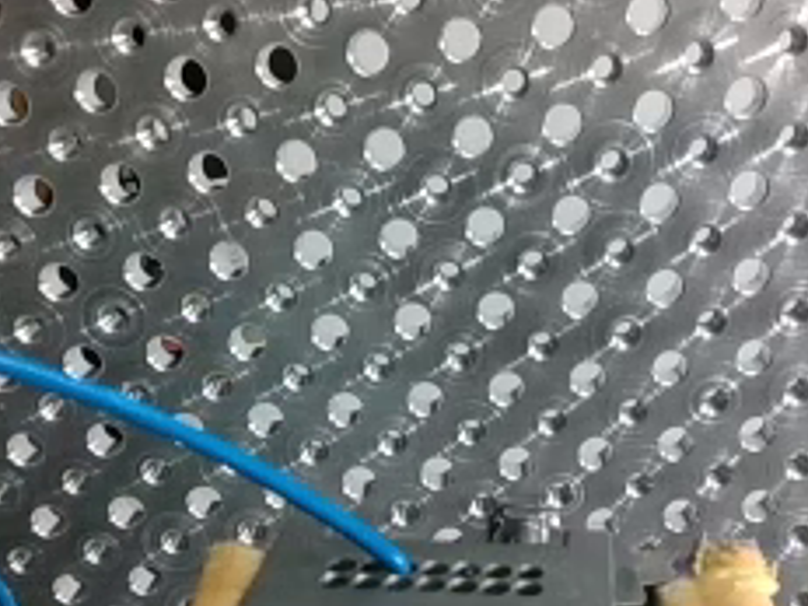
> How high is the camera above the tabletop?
The camera is at 24.9 centimetres.
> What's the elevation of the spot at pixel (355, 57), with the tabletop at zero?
It's 0.0 centimetres up.
